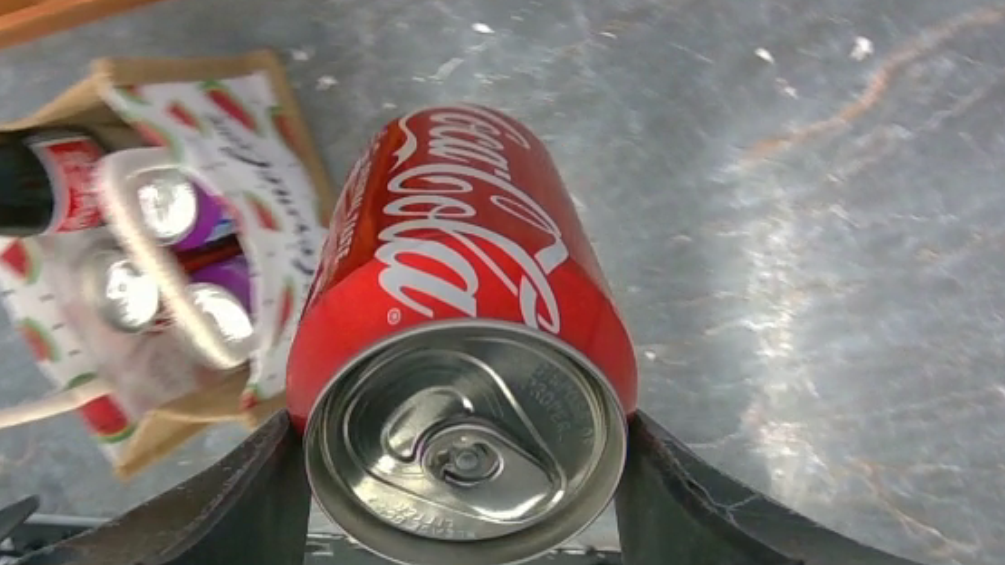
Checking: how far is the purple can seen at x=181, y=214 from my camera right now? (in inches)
15.6 in
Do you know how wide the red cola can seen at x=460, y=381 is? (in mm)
59 mm
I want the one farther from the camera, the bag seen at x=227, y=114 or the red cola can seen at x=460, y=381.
the bag
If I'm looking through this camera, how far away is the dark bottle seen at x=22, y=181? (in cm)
36.5 cm
